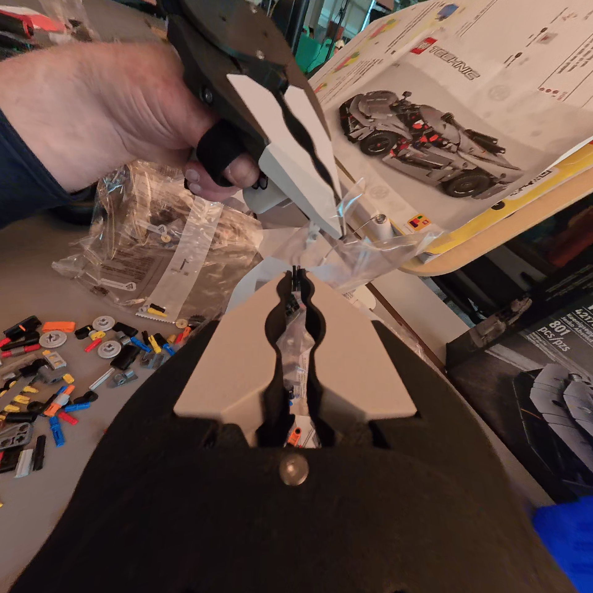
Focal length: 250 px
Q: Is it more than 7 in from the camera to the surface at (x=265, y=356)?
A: nope
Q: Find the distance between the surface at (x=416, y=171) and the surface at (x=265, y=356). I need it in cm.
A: Around 27.9 cm, point to point.
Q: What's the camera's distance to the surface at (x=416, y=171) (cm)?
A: About 26.6 cm from the camera.
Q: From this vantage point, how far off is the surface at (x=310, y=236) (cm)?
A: About 16.2 cm from the camera.
